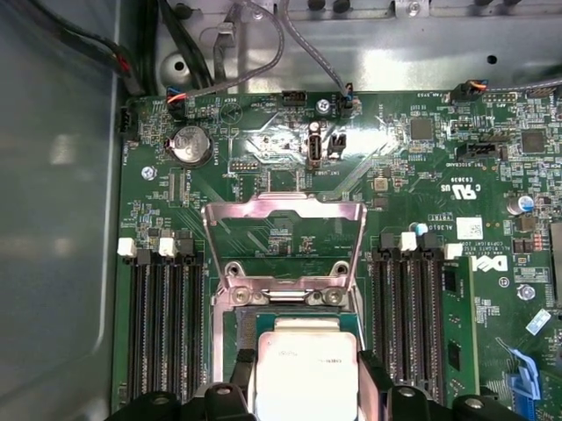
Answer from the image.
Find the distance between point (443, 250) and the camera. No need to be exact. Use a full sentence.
Point (443, 250) appears at a camera distance of 166 mm.
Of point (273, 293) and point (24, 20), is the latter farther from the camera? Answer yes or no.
no
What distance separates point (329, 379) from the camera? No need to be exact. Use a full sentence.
From where the picture was taken, point (329, 379) is about 138 mm away.
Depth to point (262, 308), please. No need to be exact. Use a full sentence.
In camera coordinates, point (262, 308) has a depth of 163 mm.
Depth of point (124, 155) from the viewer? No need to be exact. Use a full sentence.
The estimated depth of point (124, 155) from the camera is 190 mm.
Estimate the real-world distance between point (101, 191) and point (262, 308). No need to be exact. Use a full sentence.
The distance from point (101, 191) to point (262, 308) is 100 mm.
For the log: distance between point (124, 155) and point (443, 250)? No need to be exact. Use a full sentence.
A string stretched from point (124, 155) to point (443, 250) would measure 173 mm.
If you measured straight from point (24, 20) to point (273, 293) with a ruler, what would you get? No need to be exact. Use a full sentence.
As the crow flies, point (24, 20) to point (273, 293) is 151 mm.
